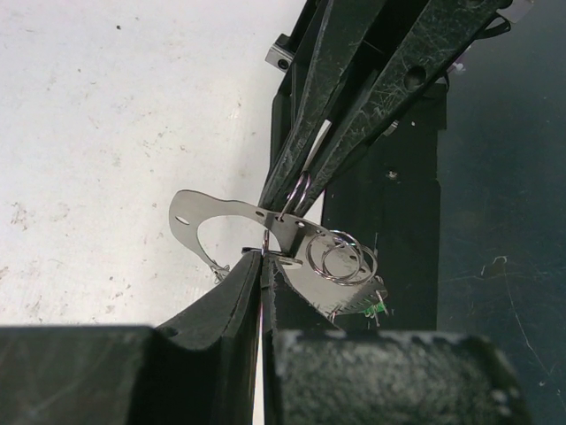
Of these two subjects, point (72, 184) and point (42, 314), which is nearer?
point (42, 314)

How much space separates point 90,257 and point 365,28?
393mm

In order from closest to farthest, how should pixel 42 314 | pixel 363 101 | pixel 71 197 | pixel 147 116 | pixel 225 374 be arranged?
pixel 225 374, pixel 363 101, pixel 42 314, pixel 71 197, pixel 147 116

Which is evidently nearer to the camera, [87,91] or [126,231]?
[126,231]

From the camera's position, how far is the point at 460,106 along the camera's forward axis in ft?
1.564

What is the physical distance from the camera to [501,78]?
1.604 feet

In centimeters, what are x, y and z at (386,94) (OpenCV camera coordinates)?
(4.1, -4.7, 15.3)

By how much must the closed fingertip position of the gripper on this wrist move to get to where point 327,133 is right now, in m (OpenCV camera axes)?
(0.027, -0.052, 0.014)

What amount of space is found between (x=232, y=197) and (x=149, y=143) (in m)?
0.125

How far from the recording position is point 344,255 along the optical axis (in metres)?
0.155

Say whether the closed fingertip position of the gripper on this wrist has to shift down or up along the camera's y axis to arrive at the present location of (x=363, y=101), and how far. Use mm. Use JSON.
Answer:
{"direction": "up", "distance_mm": 63}

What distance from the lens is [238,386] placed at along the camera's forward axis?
80 mm

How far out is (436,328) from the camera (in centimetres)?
40.2

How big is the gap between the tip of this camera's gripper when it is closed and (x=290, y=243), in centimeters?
1.6

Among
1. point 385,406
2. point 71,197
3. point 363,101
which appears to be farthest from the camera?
point 71,197

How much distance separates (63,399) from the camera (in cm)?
2.9

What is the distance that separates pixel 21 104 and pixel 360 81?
49.2 centimetres

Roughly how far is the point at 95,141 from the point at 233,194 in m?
0.186

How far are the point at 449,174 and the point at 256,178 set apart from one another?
0.745 feet

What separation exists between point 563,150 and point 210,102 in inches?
17.00

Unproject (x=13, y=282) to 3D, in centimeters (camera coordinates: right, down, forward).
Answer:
(-30.2, 7.8, 41.8)

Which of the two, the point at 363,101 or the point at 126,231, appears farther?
the point at 126,231

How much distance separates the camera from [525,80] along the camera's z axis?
488mm

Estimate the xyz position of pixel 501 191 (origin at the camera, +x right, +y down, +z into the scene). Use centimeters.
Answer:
(25.3, -2.4, 44.5)

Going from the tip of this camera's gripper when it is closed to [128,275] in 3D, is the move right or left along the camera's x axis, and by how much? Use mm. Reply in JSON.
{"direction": "left", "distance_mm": 163}

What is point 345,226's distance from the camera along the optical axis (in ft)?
1.423

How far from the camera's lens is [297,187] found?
15.9 cm
